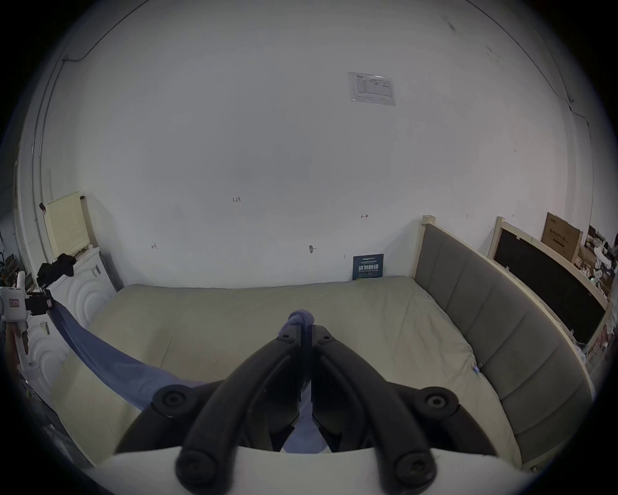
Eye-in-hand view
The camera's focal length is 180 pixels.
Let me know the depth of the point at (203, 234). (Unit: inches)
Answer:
33.6in
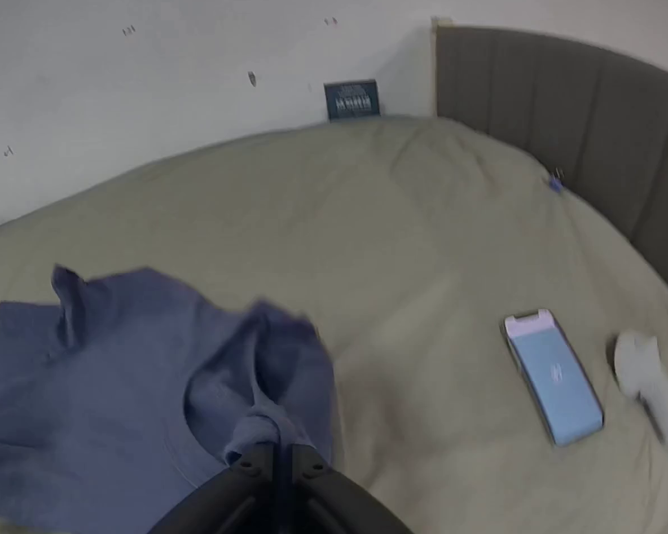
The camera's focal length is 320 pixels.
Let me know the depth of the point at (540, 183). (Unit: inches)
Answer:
19.5in
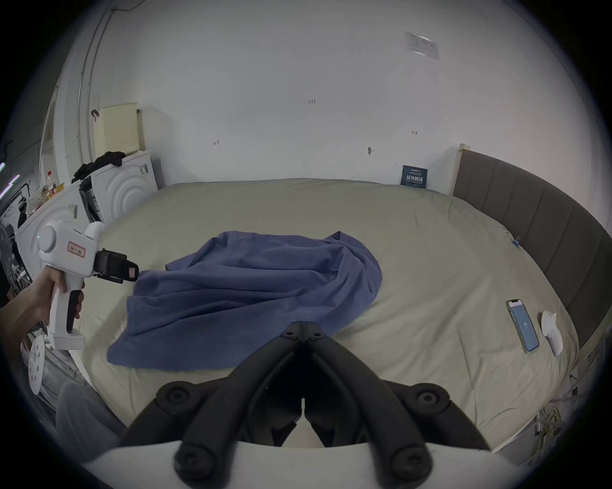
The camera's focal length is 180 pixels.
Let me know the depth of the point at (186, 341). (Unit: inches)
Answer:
8.0in
